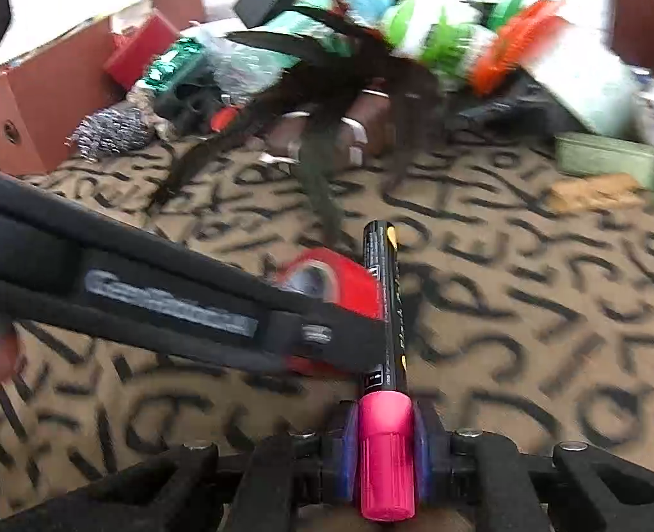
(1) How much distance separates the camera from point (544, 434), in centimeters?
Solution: 14.6 centimeters, roughly.
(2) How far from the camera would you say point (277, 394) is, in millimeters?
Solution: Close to 175 millimeters.
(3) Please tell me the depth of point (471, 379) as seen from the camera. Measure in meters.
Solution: About 0.169 meters from the camera.
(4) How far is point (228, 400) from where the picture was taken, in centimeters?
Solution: That's 17.6 centimeters.
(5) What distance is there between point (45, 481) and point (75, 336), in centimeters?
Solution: I'd say 7.9 centimeters.
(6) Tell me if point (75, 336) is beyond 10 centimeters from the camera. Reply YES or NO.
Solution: YES
